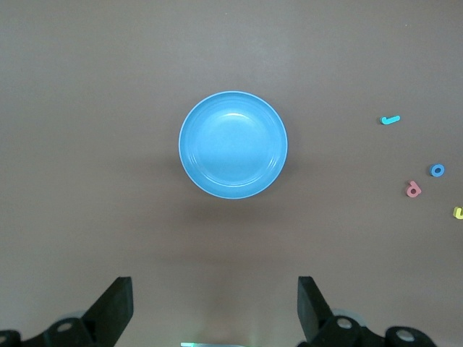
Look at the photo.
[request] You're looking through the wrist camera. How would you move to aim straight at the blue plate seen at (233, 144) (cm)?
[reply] Move the gripper 0.9 centimetres to the right and 9.0 centimetres up.
